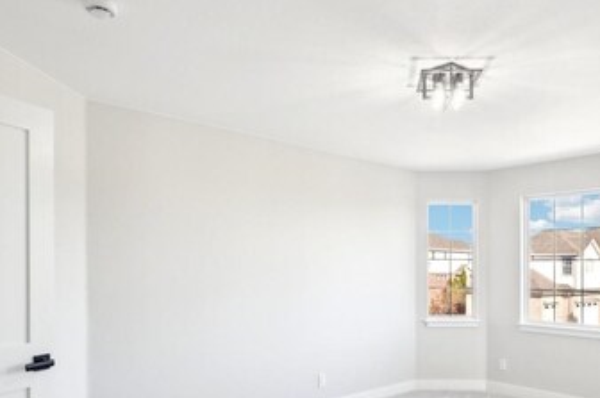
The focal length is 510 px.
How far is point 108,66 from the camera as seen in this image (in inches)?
125

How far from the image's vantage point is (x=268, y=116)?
3990 millimetres

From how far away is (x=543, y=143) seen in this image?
14.5 ft

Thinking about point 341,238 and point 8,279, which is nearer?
point 8,279

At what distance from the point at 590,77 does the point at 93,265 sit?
3.39 m

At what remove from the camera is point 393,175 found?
18.5 feet

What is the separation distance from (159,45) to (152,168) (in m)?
1.37

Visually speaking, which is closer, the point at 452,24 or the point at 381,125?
the point at 452,24

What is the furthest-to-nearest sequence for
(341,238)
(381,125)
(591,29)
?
(341,238) → (381,125) → (591,29)

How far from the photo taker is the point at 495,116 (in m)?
3.68

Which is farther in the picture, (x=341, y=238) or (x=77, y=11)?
(x=341, y=238)

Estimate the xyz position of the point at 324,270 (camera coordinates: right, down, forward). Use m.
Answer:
(0.25, 0.71, 4.93)

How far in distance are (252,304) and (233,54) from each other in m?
2.26

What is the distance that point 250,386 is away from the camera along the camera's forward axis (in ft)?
14.1

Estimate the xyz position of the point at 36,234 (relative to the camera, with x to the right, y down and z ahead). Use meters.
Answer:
(-1.23, 0.19, 2.61)

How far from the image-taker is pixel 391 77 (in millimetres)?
3051

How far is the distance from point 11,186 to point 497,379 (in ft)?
16.2

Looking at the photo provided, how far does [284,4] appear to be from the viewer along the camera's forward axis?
2.31 metres

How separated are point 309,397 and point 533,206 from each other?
3.18m

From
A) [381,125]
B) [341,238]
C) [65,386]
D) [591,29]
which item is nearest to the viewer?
[591,29]

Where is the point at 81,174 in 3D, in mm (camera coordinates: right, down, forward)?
(-1426, -139, 3678)

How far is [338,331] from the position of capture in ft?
16.3

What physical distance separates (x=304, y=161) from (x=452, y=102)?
2160 mm
